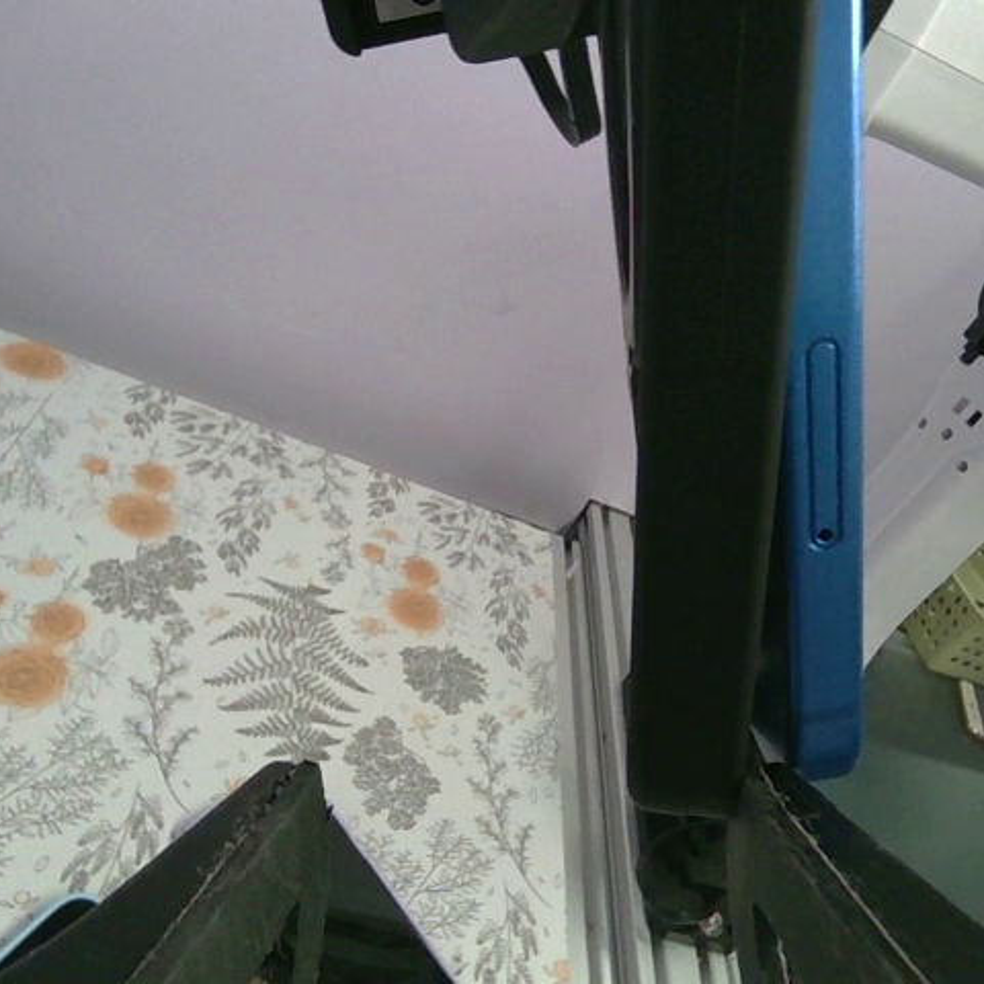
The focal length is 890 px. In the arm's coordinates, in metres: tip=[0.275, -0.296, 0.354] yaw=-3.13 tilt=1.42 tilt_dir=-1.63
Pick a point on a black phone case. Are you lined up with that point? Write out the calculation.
Black phone case: pixel (706, 411)
Where the gripper would land if it went straight down: (529, 810)
Error right in the image ≈ -0.004 m
Error up in the image ≈ 0.008 m
Image right, in the arm's axes = (cos(yaw), sin(yaw)) = (cos(-3.13), sin(-3.13)) = (-1.000, -0.012)
Image up, in the arm's axes = (-sin(yaw), cos(yaw)) = (0.012, -1.000)
Move = error right · image right + error up · image up = -0.004 · (-1.000, -0.012) + 0.008 · (0.012, -1.000) = (0.004, -0.008) m
New position = tip + move = (0.275, -0.296) + (0.004, -0.008) = (0.279, -0.304) m
Length of the move = √(0.004² + (-0.008)²) = 0.009 m
Lined up (within 0.02 m)? 0.009 < 0.02, so yes
